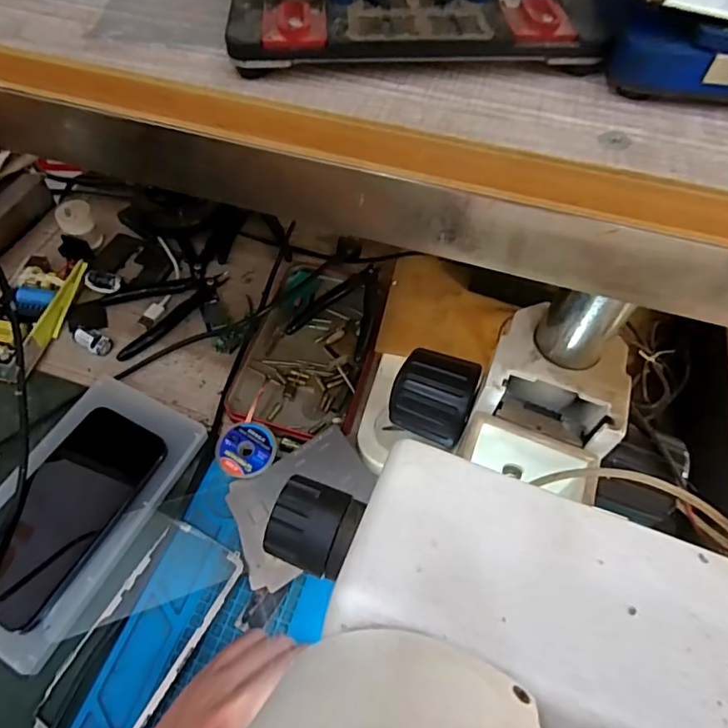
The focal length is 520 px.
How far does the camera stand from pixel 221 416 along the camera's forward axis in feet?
1.400

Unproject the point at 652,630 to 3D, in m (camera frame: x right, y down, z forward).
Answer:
(0.070, 0.065, 0.136)

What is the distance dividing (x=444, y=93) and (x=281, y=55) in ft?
0.170

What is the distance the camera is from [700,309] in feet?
0.564

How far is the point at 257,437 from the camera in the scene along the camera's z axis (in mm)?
405

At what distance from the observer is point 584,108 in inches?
6.34

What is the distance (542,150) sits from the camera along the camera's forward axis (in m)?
0.149

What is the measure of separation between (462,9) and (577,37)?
37mm

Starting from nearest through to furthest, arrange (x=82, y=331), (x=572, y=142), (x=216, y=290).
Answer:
(x=572, y=142)
(x=82, y=331)
(x=216, y=290)

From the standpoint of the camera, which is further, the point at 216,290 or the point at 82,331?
the point at 216,290

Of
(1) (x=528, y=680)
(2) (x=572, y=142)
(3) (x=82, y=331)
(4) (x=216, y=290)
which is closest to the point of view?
(1) (x=528, y=680)

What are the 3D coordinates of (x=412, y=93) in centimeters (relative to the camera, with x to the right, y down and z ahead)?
(1.5, -8.5, 16.3)

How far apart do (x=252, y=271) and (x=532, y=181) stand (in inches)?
15.97

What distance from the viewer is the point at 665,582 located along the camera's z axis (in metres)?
0.151

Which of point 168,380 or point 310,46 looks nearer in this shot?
point 310,46

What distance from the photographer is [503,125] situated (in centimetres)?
15.5

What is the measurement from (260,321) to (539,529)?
1.190 feet

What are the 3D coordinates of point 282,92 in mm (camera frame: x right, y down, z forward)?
(-26, -87, 161)

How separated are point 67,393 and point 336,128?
0.388 m

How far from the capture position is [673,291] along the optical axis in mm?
172

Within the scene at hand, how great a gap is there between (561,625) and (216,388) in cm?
36.4

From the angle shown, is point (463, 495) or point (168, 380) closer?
point (463, 495)

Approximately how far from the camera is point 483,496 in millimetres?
162
